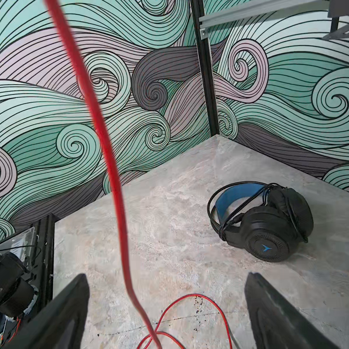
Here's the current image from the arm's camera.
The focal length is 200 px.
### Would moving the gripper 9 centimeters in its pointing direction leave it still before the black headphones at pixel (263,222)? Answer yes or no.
yes

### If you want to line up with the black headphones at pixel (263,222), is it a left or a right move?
Right!

